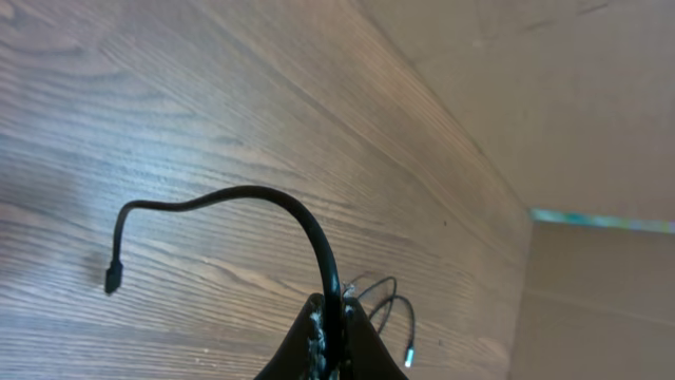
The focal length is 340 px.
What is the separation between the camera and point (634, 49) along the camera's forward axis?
39.7 cm

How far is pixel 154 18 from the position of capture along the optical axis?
11.38 inches

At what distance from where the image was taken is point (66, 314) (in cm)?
25.4

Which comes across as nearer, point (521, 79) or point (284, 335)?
point (284, 335)

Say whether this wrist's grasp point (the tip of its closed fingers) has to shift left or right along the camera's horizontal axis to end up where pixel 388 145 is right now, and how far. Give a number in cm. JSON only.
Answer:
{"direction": "right", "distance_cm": 7.6}

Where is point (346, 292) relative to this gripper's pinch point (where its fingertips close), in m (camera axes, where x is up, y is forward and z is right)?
(-0.104, 0.369, 0.012)

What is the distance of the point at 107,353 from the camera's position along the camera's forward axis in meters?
0.273

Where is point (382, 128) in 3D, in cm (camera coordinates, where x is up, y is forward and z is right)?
(9.2, 50.6, 6.4)

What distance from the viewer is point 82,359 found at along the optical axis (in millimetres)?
262

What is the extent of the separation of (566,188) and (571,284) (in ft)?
0.979

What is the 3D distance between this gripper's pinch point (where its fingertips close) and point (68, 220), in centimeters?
25.6

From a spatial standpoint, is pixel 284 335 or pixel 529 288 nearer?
pixel 284 335

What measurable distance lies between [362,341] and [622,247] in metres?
1.080

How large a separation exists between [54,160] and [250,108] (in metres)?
0.171

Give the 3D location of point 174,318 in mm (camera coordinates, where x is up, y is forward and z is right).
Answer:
(-116, 310, -149)

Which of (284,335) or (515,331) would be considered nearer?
(284,335)

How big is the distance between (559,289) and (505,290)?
171 millimetres

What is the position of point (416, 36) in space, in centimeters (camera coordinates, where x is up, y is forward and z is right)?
(22.3, 49.4, 11.2)

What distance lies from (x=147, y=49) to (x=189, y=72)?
3.7cm

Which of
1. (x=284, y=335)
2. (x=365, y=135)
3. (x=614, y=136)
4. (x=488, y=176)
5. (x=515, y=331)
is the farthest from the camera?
(x=515, y=331)

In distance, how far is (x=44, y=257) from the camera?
245 millimetres

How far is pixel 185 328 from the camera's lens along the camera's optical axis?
31.6cm

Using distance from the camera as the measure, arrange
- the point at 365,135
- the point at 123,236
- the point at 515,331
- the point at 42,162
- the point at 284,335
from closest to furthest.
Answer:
1. the point at 42,162
2. the point at 123,236
3. the point at 284,335
4. the point at 365,135
5. the point at 515,331

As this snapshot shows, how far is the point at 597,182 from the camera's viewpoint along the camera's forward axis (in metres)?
0.709

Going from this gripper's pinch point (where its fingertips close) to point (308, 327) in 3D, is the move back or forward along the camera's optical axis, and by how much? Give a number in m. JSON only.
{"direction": "back", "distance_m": 0.024}

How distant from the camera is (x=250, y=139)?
1.171 feet

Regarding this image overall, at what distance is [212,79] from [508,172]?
2.334 ft
